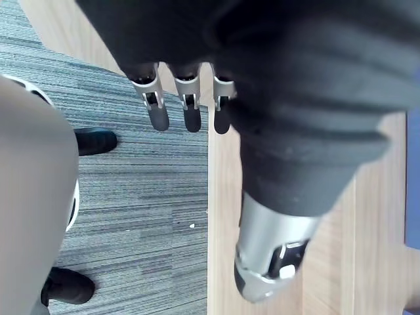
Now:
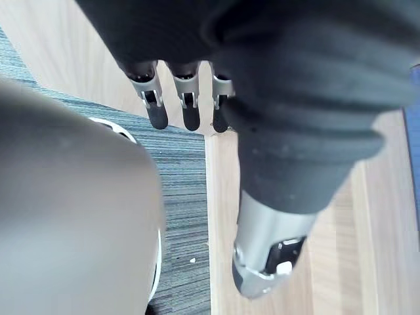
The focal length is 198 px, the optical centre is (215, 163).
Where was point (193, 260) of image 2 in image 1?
[193, 225]
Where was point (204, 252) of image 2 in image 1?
[203, 219]
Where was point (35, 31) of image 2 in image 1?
out of view
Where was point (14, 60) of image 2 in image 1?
[19, 20]
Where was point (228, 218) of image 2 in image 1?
[227, 189]
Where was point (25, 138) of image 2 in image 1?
moved
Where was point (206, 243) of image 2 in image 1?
[205, 211]
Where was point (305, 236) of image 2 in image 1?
on the gripper
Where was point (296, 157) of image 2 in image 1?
on the gripper
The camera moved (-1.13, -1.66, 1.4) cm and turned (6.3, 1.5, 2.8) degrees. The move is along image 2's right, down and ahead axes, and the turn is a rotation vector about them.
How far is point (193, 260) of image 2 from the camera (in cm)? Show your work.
In image 1: (193, 225)
Lens distortion: small
Without the rotation = (193, 225) rotated by (-6.3, -1.5, -2.8) degrees = (190, 251)
Shift in y = 251 - 260 = -9 px, too small to triangulate
Depth by eye: about 58.8 cm
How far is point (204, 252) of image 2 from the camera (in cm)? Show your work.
In image 1: (203, 219)
Lens distortion: small
Without the rotation = (203, 219) rotated by (-6.3, -1.5, -2.8) degrees = (201, 244)
Shift in y = 244 - 252 = -8 px, too small to triangulate
Depth by eye: about 60.8 cm
